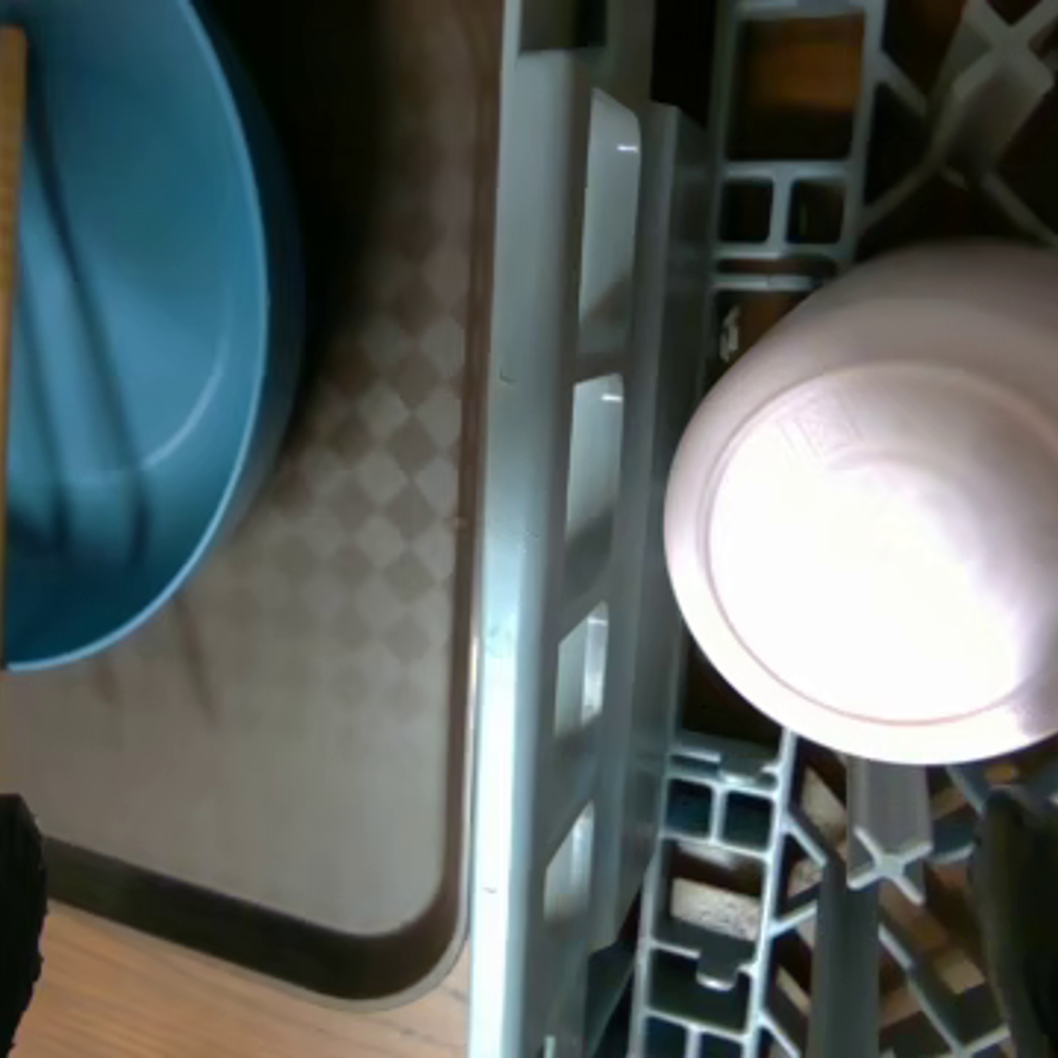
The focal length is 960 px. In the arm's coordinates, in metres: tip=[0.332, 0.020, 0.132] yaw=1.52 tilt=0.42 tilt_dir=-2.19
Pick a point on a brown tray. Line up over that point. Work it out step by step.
Brown tray: pixel (236, 759)
Spot straight below the gripper: (665, 609)
Gap right in the image ≈ -0.135 m
Gap up in the image ≈ -0.076 m
Image right, in the arm's axes = (cos(yaw), sin(yaw)) = (cos(1.52), sin(1.52)) = (0.051, 0.999)
Image up, in the arm's axes = (-sin(yaw), cos(yaw)) = (-0.999, 0.051)
Move = gap right × image right + gap up × image up = -0.135 × (0.051, 0.999) + (-0.076) × (-0.999, 0.051) = (0.069, -0.139) m
New position = tip + move = (0.332, 0.020) + (0.069, -0.139) = (0.401, -0.119) m
Distance to move = √(0.069² + (-0.139)²) = 0.155 m
Lined up to begin with (within 0.02 m)? 0.155 ≥ 0.02, so no
